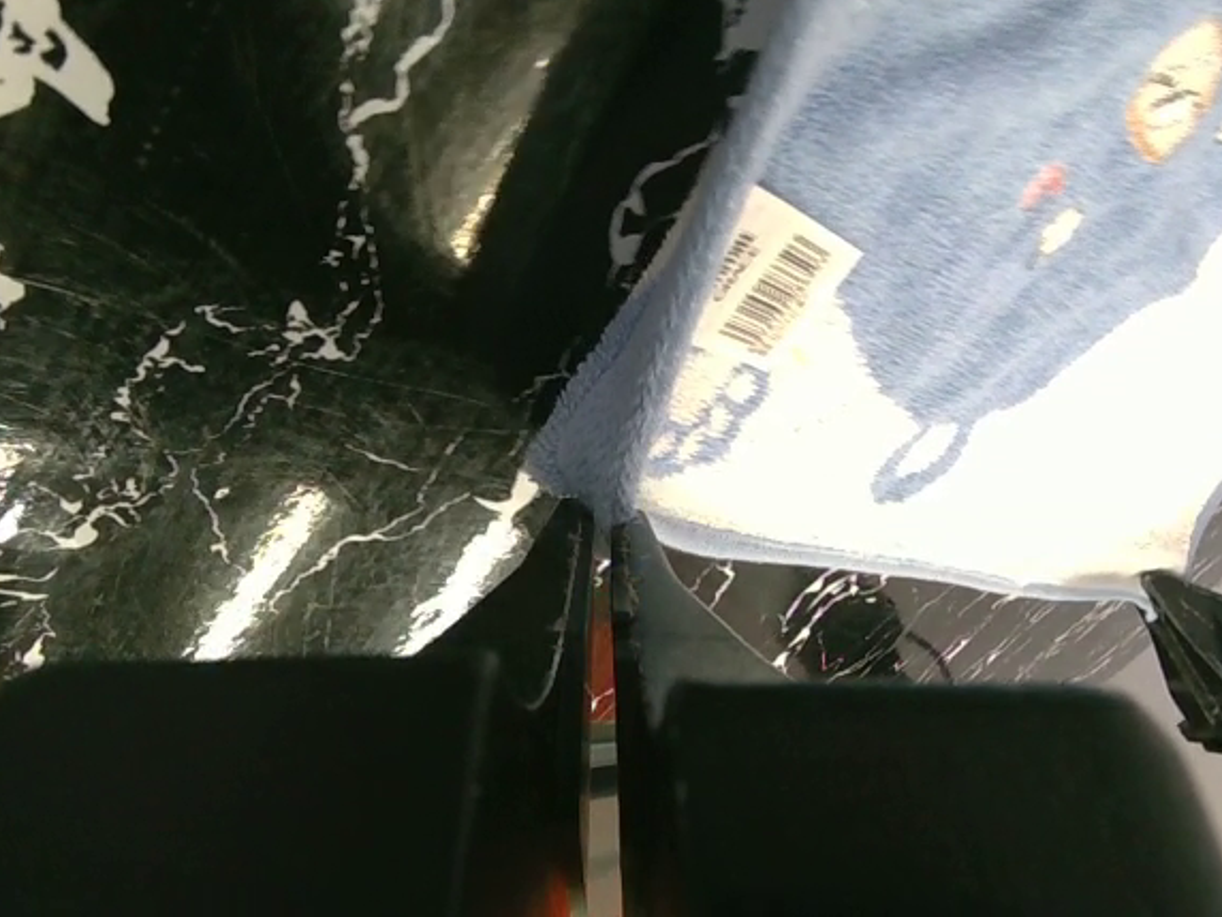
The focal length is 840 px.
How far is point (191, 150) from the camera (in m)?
0.10
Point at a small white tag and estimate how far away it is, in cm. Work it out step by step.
Pixel: (787, 263)
Edges: (723, 356), (809, 219)
Span in pixels = √((809 − 723)² + (356 − 219)²) = 162 px
Physical span ≈ 3.3 cm
Distance = focal length × physical span / span in pixels = 840 × 3.3 / 162 = 17.1 cm
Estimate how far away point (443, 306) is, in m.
0.13
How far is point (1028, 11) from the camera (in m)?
0.15
